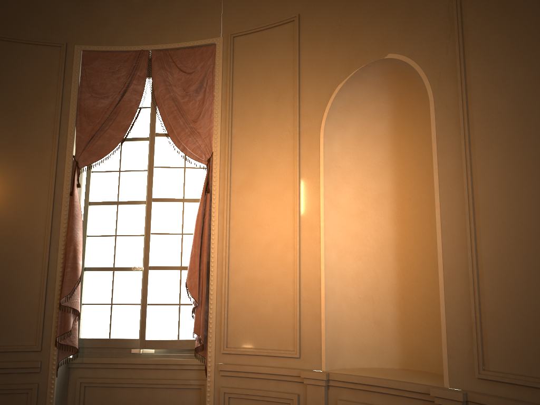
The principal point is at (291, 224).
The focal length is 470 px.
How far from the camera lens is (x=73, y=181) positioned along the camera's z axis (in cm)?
419

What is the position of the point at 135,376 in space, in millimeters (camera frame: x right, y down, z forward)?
(-1384, 1352, 4140)

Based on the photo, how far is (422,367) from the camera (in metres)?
3.39

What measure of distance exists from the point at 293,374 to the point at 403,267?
1.16 meters

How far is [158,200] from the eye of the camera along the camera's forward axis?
4.27 meters

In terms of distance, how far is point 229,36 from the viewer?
4.22m

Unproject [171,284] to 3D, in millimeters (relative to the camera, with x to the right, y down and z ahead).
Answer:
(-1073, 538, 4166)

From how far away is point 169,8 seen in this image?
14.6 ft

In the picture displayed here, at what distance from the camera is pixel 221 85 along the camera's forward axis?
4.20m

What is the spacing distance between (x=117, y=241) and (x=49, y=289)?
2.27 feet

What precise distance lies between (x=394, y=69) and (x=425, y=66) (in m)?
0.41

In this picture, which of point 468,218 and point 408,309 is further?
point 408,309

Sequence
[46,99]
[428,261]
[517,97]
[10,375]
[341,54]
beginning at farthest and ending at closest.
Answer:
[46,99] → [10,375] → [341,54] → [428,261] → [517,97]

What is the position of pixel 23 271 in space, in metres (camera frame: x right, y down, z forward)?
(-2.31, 0.41, 4.04)

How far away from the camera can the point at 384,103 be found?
3745 mm

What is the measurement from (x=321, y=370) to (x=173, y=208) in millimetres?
1981

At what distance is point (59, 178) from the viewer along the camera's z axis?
4.21 m

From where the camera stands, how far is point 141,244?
4330 mm

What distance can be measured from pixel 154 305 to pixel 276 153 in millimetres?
1708

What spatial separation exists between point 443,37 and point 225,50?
79.4 inches

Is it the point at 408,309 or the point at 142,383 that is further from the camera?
the point at 142,383

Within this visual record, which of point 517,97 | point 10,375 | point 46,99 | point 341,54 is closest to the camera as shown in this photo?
point 517,97

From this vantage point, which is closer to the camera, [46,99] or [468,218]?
[468,218]
